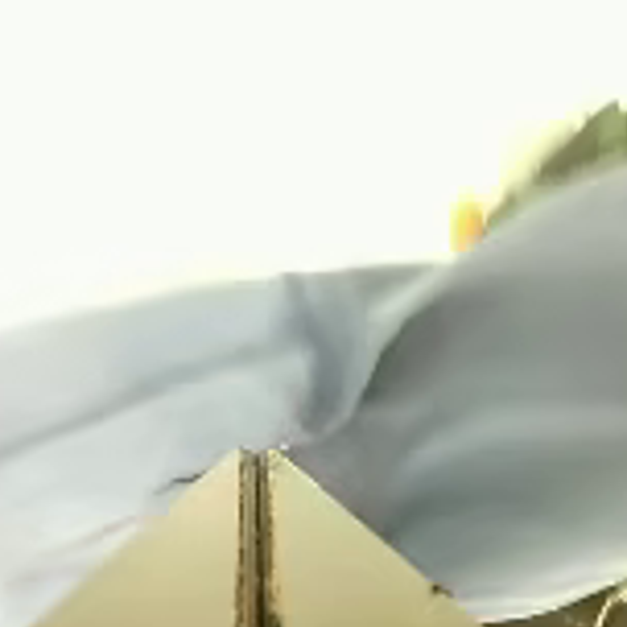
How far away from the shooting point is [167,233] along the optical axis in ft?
1.294

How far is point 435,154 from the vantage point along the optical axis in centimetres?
54.9

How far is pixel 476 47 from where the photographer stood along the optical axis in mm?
576

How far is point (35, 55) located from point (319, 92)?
16.0 centimetres

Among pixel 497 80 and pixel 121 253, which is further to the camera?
pixel 497 80

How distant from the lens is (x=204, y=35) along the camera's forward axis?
39.9 centimetres

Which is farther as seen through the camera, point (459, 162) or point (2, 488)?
point (459, 162)

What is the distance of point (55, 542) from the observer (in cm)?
35.8

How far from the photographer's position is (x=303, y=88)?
17.80 inches

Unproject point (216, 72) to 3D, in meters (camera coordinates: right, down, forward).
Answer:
(-0.040, -0.099, 0.407)

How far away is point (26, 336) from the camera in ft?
1.134

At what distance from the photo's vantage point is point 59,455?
36.0cm

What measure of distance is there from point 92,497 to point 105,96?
0.491 feet

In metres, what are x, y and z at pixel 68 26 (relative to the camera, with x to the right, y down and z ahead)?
(-0.086, -0.101, 0.346)

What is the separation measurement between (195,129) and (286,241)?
0.075 meters

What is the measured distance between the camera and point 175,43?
38.8 centimetres

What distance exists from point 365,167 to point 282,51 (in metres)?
0.082

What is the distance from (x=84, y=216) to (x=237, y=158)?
0.085 meters

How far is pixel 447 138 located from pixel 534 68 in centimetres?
11.5

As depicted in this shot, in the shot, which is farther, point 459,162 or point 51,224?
point 459,162

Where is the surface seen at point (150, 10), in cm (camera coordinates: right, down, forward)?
(-6.2, -11.5, 37.6)
